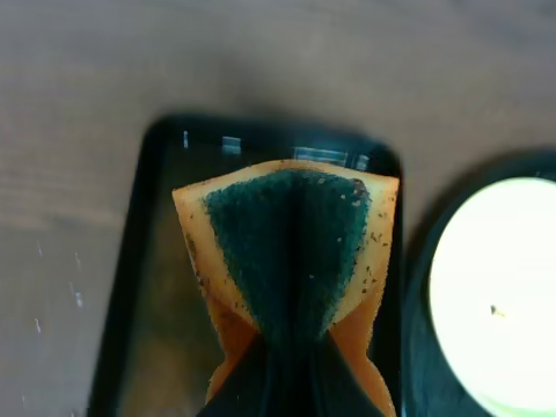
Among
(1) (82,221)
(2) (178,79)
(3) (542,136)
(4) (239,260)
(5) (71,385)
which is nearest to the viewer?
(4) (239,260)

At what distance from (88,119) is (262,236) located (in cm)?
27.3

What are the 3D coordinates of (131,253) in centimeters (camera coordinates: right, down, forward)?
(-9.7, 3.0, 25.3)

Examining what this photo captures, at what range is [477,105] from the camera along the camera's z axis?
1.127 ft

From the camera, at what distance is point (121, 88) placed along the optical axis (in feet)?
1.013

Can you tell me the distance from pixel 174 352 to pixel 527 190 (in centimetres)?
30.9

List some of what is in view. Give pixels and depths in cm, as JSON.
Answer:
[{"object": "folded sponge", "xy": [289, 250], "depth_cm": 7.8}]

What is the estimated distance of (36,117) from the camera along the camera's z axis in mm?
294

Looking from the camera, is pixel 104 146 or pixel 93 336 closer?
pixel 93 336

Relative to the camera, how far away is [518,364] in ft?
0.904

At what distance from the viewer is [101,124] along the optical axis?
299mm

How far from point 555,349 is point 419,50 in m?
0.282

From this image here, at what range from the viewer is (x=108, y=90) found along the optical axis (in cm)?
30.7

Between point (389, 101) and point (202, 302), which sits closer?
point (202, 302)

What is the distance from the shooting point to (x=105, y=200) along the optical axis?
0.283 m

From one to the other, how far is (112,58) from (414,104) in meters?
0.263

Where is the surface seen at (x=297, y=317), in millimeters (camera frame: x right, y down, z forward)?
(4, 22, 75)

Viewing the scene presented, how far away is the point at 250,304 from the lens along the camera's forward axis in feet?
0.253
